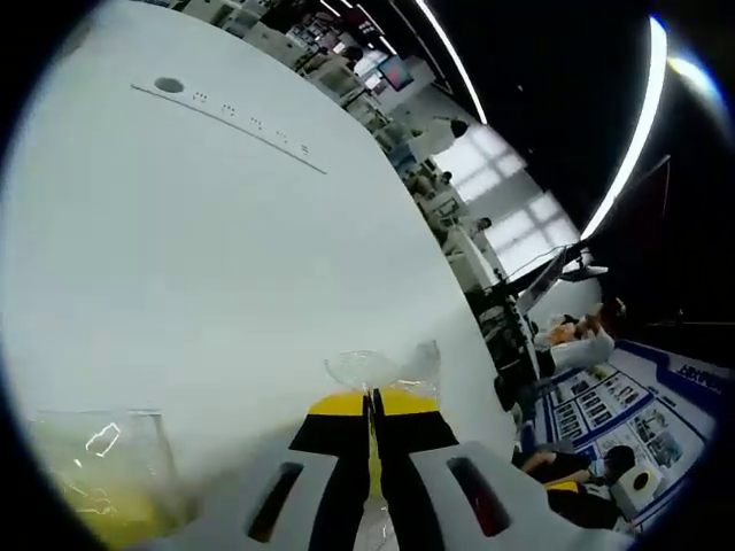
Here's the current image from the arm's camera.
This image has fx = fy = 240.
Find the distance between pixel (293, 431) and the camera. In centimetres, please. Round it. 11 centimetres
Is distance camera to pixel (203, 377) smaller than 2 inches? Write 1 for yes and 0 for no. 0
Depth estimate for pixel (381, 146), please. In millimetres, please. 3341 millimetres
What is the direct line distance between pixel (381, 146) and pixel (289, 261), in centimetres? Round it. 373 centimetres
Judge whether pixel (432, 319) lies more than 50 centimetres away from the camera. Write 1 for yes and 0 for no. 0
